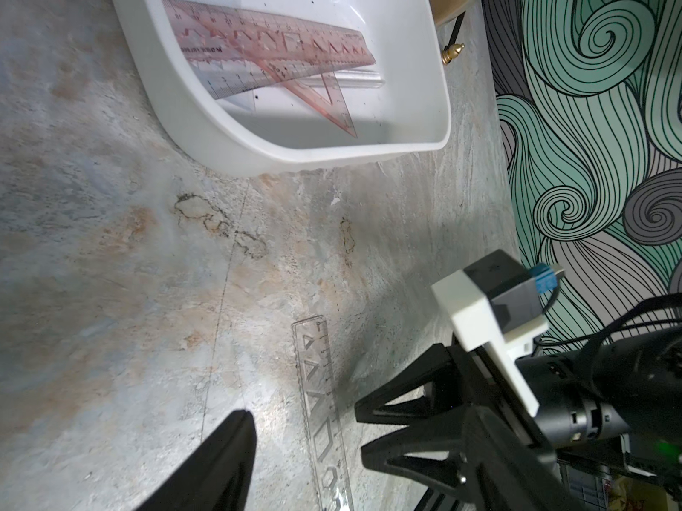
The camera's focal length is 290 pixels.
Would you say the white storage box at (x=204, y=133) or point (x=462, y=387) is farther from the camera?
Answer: point (x=462, y=387)
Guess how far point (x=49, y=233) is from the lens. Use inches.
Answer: 5.1
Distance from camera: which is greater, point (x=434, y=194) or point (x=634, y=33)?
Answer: point (x=634, y=33)
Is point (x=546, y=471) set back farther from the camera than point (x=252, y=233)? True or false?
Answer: False.
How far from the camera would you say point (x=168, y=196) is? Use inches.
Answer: 6.3
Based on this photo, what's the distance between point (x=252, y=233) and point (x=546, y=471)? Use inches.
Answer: 6.9
